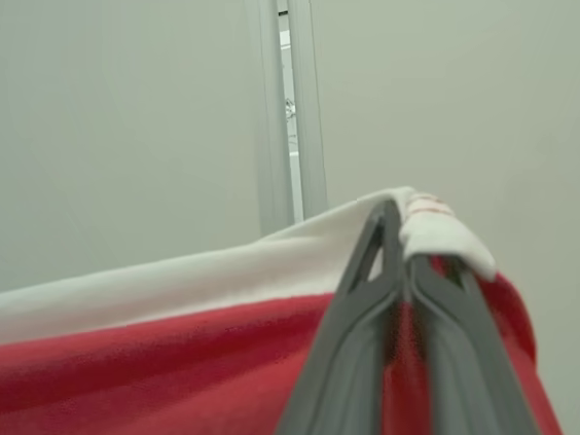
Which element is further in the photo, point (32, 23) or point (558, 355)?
point (32, 23)

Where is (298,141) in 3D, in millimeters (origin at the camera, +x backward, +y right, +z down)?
(-610, 12, -90)

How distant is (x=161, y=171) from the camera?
68.0cm

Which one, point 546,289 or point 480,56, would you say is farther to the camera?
point 480,56

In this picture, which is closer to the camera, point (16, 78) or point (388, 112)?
point (388, 112)

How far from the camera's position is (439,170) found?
1.746 feet

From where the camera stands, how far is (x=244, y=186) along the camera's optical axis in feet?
2.075

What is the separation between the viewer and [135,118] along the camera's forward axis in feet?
2.311

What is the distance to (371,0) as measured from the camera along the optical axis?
1.894 ft

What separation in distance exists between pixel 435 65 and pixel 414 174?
127mm

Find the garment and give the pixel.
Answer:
[41, 412]

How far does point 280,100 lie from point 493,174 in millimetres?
271

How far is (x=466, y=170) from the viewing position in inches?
20.51

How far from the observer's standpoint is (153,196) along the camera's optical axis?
68.0 cm

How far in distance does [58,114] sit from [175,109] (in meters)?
0.175

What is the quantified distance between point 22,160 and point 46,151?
3.8 centimetres

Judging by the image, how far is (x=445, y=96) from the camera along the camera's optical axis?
53.5 cm

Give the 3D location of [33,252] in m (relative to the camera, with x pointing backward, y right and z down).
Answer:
(-0.748, -0.333, 0.044)
